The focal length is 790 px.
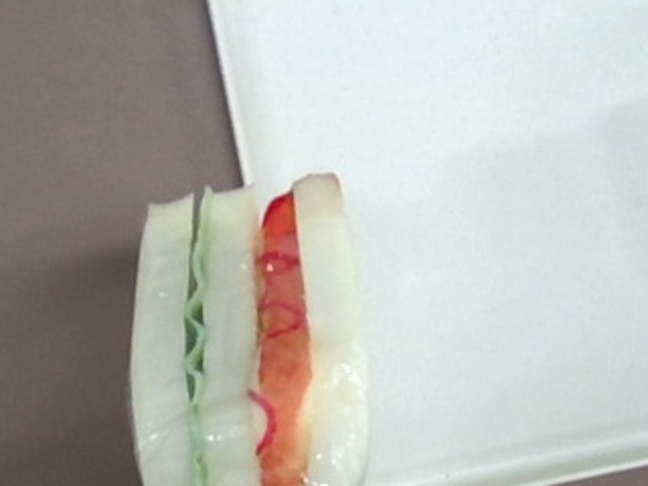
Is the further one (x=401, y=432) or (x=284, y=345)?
(x=401, y=432)

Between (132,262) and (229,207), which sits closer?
(229,207)

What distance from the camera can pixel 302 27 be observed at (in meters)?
0.317

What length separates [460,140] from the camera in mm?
330

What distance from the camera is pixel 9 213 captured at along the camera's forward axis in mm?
323

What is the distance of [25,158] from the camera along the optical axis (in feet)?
1.050

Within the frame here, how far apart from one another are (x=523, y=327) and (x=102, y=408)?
18.8cm

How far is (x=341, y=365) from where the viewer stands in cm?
14.6

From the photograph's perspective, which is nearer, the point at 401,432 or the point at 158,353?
the point at 158,353

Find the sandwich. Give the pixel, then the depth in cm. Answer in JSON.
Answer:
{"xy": [250, 410], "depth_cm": 14.1}

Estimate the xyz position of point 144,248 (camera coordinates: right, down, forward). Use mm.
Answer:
(-38, 1, 170)

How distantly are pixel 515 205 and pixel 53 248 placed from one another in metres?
0.194

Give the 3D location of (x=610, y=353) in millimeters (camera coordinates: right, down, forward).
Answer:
(131, 51, 351)

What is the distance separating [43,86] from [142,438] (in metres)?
0.211

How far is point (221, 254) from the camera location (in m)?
0.163

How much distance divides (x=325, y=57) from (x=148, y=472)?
0.701ft

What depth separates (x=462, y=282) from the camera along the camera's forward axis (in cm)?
33.9

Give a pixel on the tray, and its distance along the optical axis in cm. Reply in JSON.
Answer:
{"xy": [511, 3], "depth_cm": 32.3}

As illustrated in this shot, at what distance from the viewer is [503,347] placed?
1.134 feet
